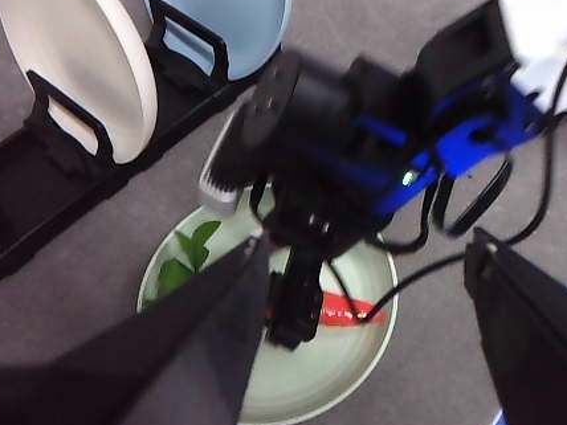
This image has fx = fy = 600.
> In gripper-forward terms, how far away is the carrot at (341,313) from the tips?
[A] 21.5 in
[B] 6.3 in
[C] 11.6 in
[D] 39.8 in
[C]
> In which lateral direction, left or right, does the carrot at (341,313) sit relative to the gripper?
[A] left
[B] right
[A]
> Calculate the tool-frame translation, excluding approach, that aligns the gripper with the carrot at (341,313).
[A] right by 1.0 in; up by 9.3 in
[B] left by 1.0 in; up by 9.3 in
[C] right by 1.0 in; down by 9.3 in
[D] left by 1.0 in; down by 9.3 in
[D]
